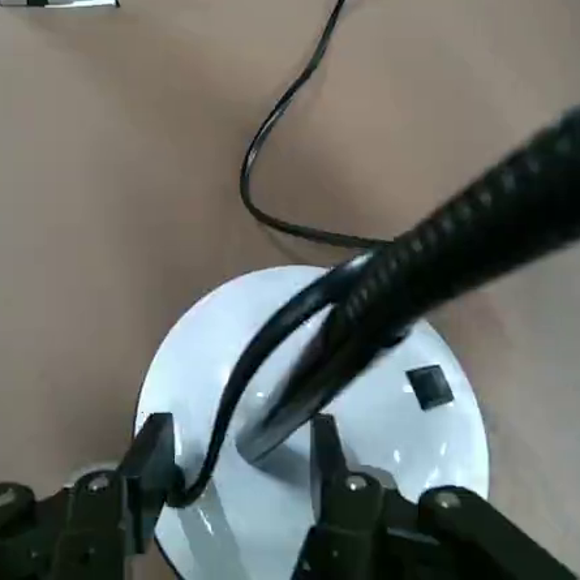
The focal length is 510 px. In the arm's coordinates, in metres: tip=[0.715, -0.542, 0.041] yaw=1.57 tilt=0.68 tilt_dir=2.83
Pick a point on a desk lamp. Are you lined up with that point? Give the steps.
Desk lamp: at (321, 398)
Where the gripper would land if it went straight down: (244, 438)
Gap right in the image ≈ 0.004 m
Gap up in the image ≈ -0.004 m
Image right, in the arm's axes = (cos(yaw), sin(yaw)) = (cos(1.57), sin(1.57)) = (0.001, 1.000)
Image up, in the arm's axes = (-sin(yaw), cos(yaw)) = (-1.000, 0.001)
Move = gap right × image right + gap up × image up = 0.004 × (0.001, 1.000) + (-0.004) × (-1.000, 0.001) = (0.004, 0.004) m
Target = tip + move = (0.715, -0.542) + (0.004, 0.004) = (0.719, -0.538) m
Length of the move = √(0.004² + 0.004²) = 0.006 m
Lined up (within 0.02 m)? 0.006 < 0.02, so yes
